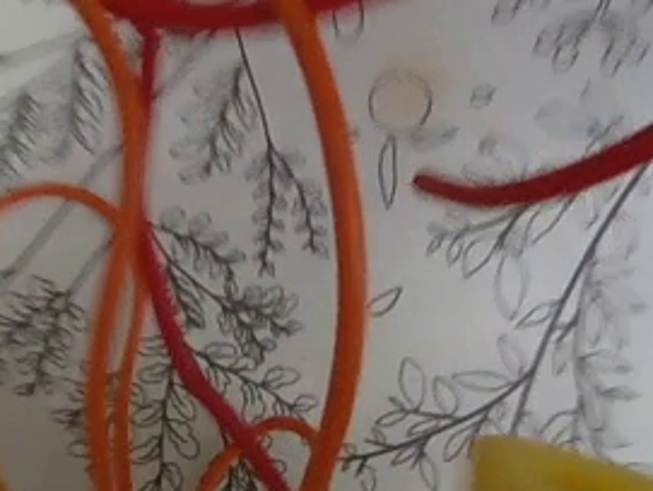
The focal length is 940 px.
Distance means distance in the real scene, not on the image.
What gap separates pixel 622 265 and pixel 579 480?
5.7 centimetres

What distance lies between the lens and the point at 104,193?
128 mm

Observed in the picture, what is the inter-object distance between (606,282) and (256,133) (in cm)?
5.3

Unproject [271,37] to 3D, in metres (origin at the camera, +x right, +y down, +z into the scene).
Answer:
(-0.008, -0.030, 0.131)

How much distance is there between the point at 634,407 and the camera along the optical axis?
5.37 inches

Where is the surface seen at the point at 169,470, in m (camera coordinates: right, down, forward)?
(-0.021, 0.030, 0.128)

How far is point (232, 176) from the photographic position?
0.428ft

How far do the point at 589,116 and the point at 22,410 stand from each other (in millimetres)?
89

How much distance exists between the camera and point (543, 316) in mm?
135

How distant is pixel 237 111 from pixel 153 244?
0.072ft

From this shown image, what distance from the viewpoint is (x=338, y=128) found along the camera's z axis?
13.2 cm

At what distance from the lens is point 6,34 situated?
12.7 cm

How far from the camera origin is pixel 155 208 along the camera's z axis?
0.423 ft

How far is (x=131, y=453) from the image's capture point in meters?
0.128

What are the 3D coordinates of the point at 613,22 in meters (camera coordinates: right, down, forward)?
(0.041, -0.032, 0.138)

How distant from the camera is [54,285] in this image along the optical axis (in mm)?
127

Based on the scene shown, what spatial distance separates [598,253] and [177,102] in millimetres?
62
